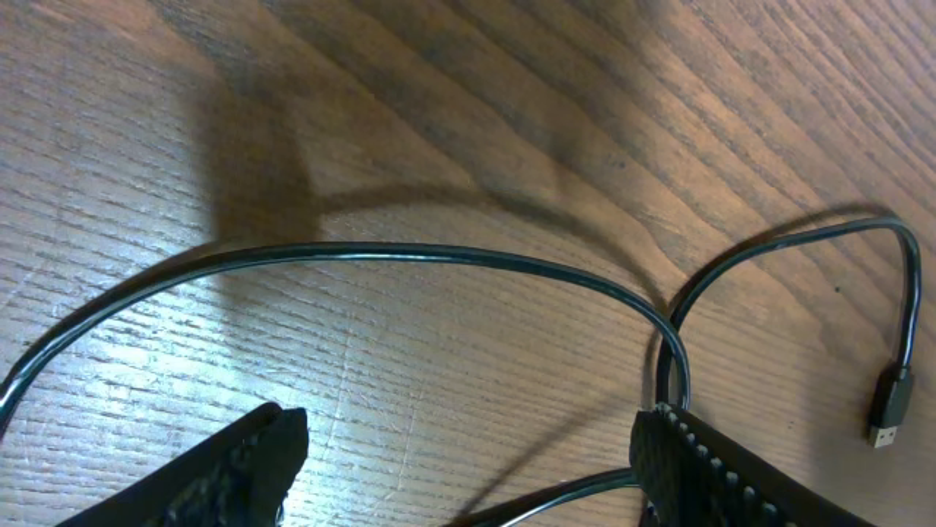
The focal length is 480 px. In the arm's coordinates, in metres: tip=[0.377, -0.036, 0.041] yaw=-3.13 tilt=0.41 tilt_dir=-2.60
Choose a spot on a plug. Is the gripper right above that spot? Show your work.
Plug: pixel (895, 381)
Going straight down, the gripper lands at: (408, 338)
Offset right in the image: about 0.233 m
Offset up in the image: about -0.052 m
Image right, in the arm's axes = (cos(yaw), sin(yaw)) = (cos(-3.13), sin(-3.13)) = (-1.000, -0.012)
Image up, in the arm's axes = (-sin(yaw), cos(yaw)) = (0.012, -1.000)
Move = offset right * image right + offset up * image up = 0.233 * (-1.000, -0.012) + (-0.052) * (0.012, -1.000) = (-0.234, 0.049) m
Target = tip + move = (0.377, -0.036) + (-0.234, 0.049) = (0.143, 0.013) m
Length of the move = sqrt((-0.234)^2 + 0.049^2) = 0.239 m
Lined up (within 0.02 m)? 0.239 >= 0.02, so no
